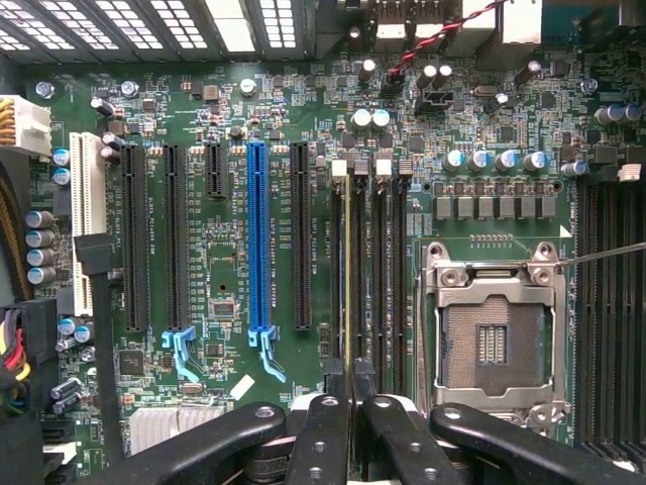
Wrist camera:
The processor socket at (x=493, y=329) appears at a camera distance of 201 mm.
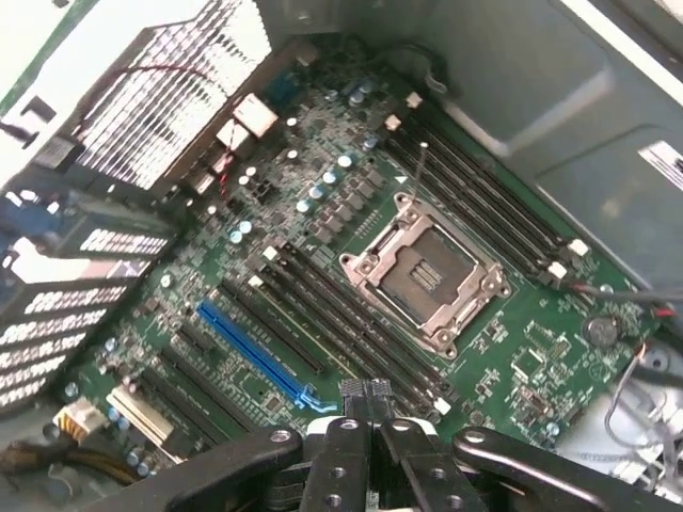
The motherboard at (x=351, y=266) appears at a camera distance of 286 mm.
